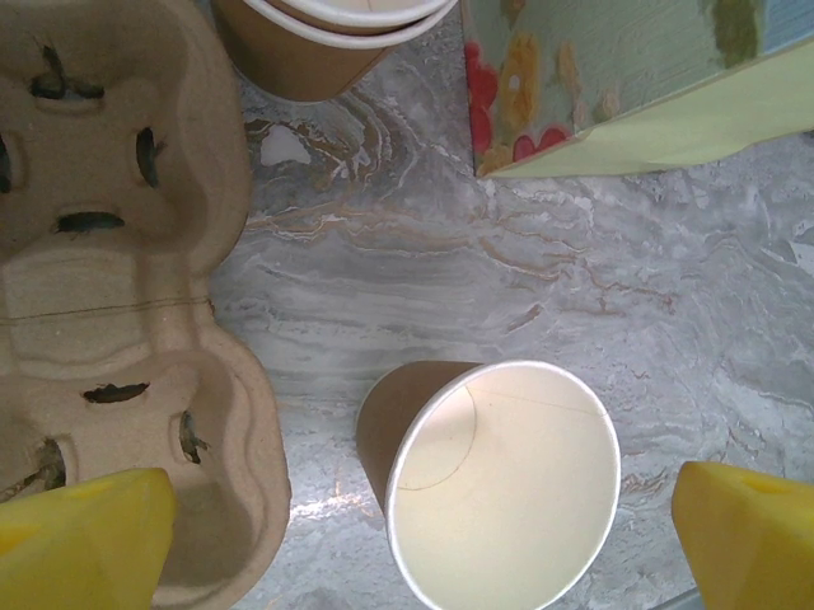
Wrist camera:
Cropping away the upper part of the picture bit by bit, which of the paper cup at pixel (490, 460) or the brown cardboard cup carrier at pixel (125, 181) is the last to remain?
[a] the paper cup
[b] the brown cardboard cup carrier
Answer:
a
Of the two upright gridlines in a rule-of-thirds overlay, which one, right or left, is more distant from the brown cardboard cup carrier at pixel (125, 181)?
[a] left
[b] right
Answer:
b
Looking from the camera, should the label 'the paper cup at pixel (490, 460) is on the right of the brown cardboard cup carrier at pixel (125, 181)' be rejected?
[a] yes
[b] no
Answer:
b
